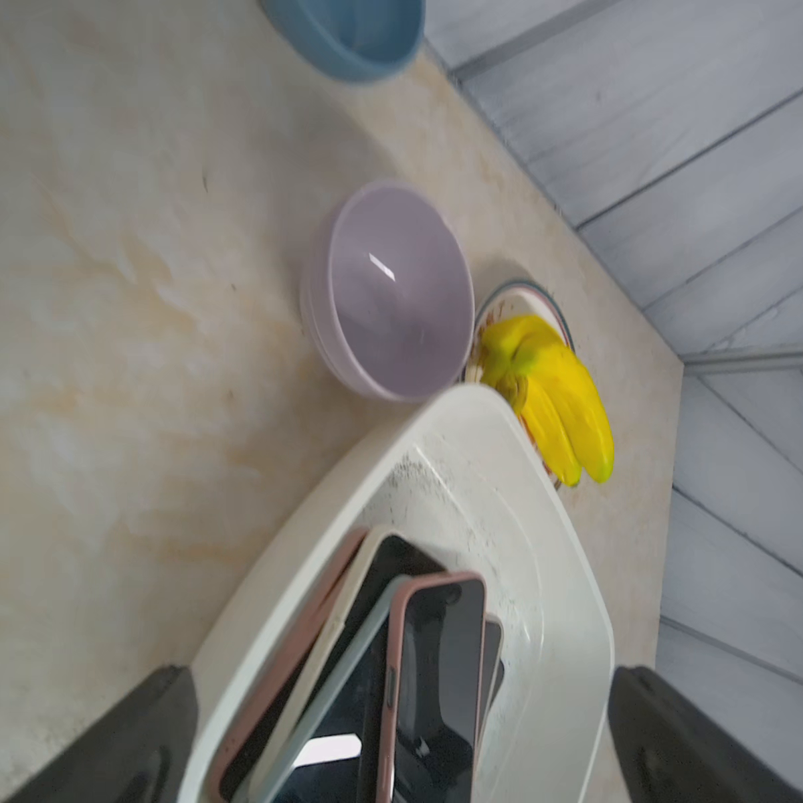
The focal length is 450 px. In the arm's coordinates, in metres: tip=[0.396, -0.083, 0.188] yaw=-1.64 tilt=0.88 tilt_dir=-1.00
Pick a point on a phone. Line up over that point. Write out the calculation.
Phone: pixel (441, 668)
Going straight down, the gripper lands at: (142, 535)
Gap right in the picture ≈ 0.146 m
Gap up in the picture ≈ -0.087 m
Picture right, in the arm's axes = (cos(yaw), sin(yaw)) = (cos(-1.64), sin(-1.64)) = (-0.069, -0.998)
Picture up, in the arm's axes = (-sin(yaw), cos(yaw)) = (0.998, -0.069)
Move = gap right · picture right + gap up · picture up = 0.146 · (-0.069, -0.998) + (-0.087) · (0.998, -0.069) = (-0.097, -0.140) m
Target = tip + move = (0.396, -0.083) + (-0.097, -0.140) = (0.299, -0.223) m
Distance to move = √((-0.097)² + (-0.140)²) = 0.170 m
Already lined up (within 0.02 m)? 0.170 ≥ 0.02, so no
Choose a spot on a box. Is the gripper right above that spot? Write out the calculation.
Box: pixel (552, 612)
Going straight down, the gripper lands at: (142, 535)
Gap right in the picture ≈ 0.377 m
Gap up in the picture ≈ -0.130 m
Picture right, in the arm's axes = (cos(yaw), sin(yaw)) = (cos(-1.64), sin(-1.64)) = (-0.069, -0.998)
Picture up, in the arm's axes = (-sin(yaw), cos(yaw)) = (0.998, -0.069)
Move = gap right · picture right + gap up · picture up = 0.377 · (-0.069, -0.998) + (-0.130) · (0.998, -0.069) = (-0.156, -0.367) m
Target = tip + move = (0.396, -0.083) + (-0.156, -0.367) = (0.240, -0.450) m
Distance to move = √((-0.156)² + (-0.367)²) = 0.399 m
Lined up (within 0.02 m)? 0.399 ≥ 0.02, so no
